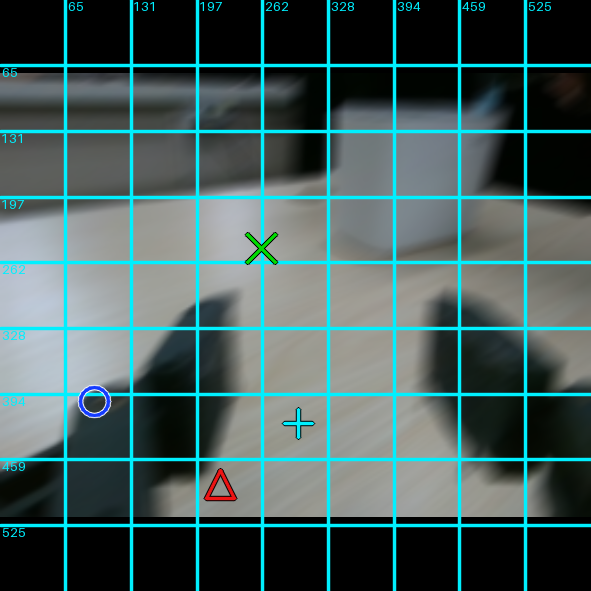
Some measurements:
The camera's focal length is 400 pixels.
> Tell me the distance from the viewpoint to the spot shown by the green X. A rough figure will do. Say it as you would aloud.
Thirty-four centimetres
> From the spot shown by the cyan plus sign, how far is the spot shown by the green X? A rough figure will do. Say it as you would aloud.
Twenty centimetres
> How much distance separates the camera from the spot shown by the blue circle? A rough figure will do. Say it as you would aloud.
Seven centimetres
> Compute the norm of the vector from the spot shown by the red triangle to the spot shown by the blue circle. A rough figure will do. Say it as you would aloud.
Nine centimetres
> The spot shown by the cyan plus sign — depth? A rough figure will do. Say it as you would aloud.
Seventeen centimetres
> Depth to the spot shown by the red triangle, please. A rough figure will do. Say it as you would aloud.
Fourteen centimetres
